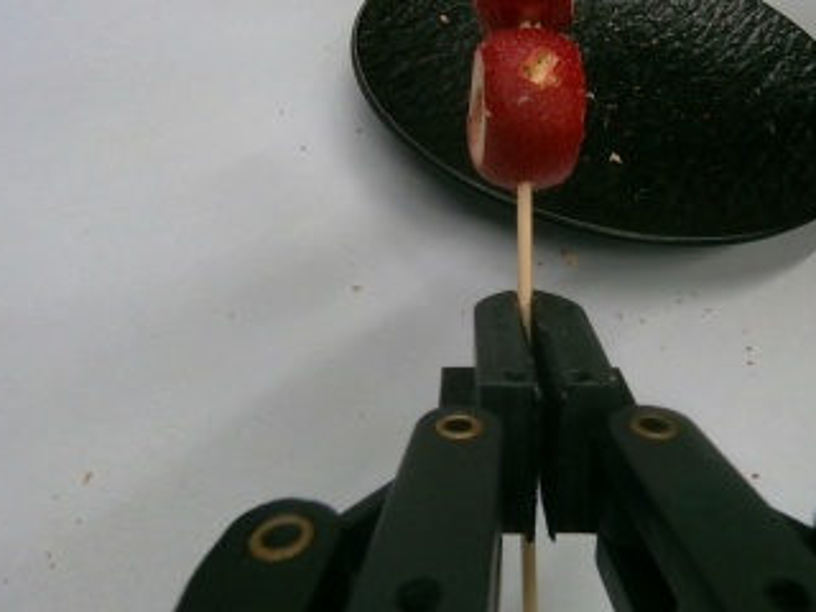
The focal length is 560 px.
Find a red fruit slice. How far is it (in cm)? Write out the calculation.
Location: (529, 85)
Edges: (470, 108), (585, 108)
Size in pixels = 585 - 470 = 115 px
True size ≈ 2.0 cm
Depth = focal length × true size / size in pixels = 560 × 2.0 / 115 = 9.7 cm
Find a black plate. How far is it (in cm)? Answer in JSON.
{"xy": [728, 144], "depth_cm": 21.9}
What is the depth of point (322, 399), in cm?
15.2
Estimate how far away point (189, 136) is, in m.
0.206
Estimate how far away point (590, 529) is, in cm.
8.0
